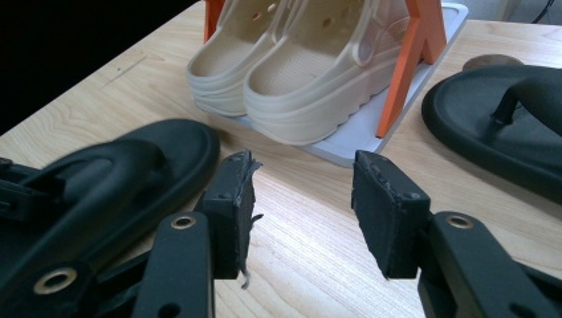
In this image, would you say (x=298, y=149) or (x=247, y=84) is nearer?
(x=247, y=84)

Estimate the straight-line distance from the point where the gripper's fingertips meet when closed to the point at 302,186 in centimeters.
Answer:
13.2

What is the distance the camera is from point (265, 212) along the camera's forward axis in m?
0.235

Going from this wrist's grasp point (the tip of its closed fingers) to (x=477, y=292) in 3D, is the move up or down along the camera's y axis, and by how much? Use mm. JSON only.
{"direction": "down", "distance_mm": 17}

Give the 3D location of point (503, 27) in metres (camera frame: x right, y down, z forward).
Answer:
(0.238, -0.141, 0.306)

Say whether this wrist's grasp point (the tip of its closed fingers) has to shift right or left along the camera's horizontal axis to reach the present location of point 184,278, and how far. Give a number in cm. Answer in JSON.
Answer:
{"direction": "left", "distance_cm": 2.7}

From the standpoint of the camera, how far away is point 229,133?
0.309m

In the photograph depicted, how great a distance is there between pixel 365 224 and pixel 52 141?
1.482 ft

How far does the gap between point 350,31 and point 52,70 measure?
0.624m

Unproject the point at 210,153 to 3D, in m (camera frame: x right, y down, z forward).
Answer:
(-0.063, -0.005, 0.259)

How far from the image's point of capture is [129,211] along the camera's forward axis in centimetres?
22.3

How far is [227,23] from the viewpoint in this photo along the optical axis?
0.322 m

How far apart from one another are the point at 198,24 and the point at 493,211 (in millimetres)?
518

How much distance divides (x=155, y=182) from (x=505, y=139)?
26.5cm

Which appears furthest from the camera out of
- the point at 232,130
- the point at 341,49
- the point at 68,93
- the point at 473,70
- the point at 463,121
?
the point at 68,93

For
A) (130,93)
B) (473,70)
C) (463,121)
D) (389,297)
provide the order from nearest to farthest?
(389,297) → (463,121) → (473,70) → (130,93)

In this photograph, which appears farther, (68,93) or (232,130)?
(68,93)

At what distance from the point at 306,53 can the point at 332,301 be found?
0.220 m

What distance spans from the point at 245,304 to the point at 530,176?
205mm

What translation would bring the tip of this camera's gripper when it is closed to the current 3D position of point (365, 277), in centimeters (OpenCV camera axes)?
(4.6, 7.1, 7.4)

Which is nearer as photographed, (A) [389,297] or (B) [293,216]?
(A) [389,297]

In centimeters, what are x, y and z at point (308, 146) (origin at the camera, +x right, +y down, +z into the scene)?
(2.5, -1.1, 25.5)

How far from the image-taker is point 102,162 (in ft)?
0.754

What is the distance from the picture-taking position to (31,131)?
1.386ft

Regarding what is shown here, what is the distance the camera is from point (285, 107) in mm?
225

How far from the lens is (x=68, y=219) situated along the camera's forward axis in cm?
19.8

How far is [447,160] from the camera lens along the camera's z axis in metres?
0.223
